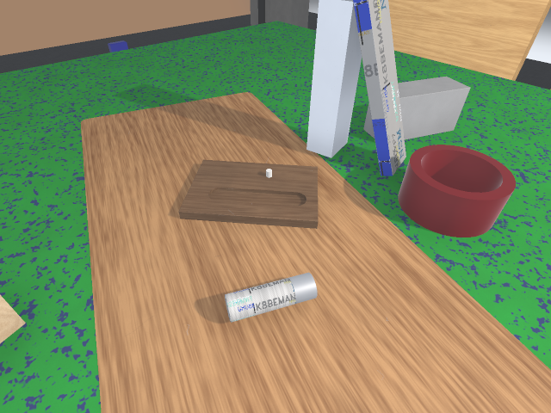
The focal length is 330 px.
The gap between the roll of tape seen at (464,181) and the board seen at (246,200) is 0.090 m.
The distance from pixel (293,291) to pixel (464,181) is 0.252 m.
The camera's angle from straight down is 50 degrees.
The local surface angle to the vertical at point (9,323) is 0 degrees.
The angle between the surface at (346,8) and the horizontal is 90 degrees.
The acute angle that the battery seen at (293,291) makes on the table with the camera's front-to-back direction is 71 degrees.
